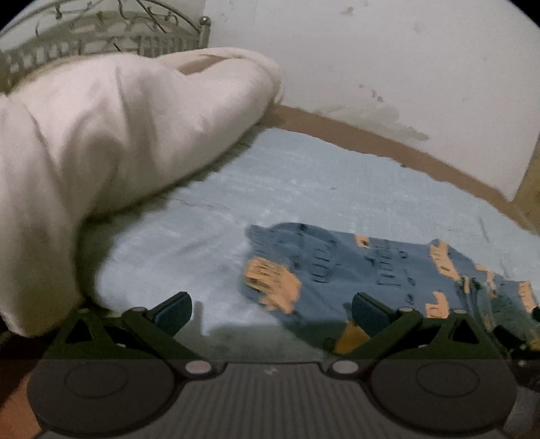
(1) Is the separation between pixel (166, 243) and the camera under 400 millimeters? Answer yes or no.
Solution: Yes
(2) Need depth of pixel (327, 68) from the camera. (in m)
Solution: Estimated at 1.204 meters.
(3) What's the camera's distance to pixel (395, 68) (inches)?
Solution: Pixel (395, 68) sits about 41.2 inches away.
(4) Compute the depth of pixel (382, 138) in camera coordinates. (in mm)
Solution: Roughly 1180 millimeters from the viewpoint.
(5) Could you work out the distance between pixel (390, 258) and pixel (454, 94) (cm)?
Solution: 140.6 centimeters or so.
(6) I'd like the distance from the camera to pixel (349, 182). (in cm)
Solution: About 45.4 centimeters.
